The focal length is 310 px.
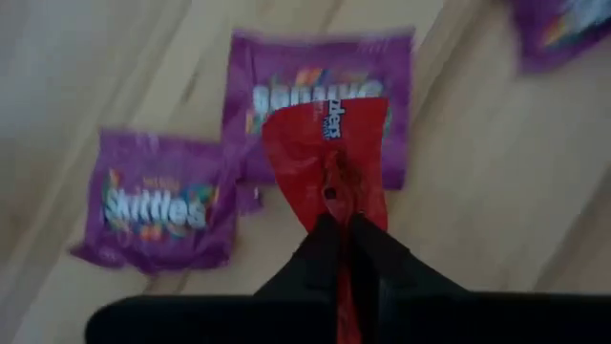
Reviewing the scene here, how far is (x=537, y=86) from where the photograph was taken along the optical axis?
13.3 cm

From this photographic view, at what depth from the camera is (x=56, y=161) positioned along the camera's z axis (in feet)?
0.553

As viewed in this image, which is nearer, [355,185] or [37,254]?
[355,185]

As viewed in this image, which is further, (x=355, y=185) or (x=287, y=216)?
(x=287, y=216)

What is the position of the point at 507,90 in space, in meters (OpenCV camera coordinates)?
(0.088, -0.037, 0.135)

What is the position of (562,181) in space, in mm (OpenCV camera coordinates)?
(109, 3, 131)

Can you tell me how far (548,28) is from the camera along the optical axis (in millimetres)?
127

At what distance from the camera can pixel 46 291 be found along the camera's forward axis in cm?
16.8

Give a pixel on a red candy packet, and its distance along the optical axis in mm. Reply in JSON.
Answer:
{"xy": [325, 152], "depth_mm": 101}

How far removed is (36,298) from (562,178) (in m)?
0.270

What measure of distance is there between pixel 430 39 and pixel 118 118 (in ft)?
0.529

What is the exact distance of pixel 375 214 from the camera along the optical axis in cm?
10.5

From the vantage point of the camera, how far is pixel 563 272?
130mm

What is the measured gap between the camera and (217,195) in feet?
0.481

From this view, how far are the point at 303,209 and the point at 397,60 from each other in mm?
84

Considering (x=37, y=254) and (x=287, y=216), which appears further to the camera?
(x=37, y=254)

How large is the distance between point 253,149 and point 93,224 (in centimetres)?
9.4

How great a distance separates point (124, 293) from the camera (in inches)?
6.32
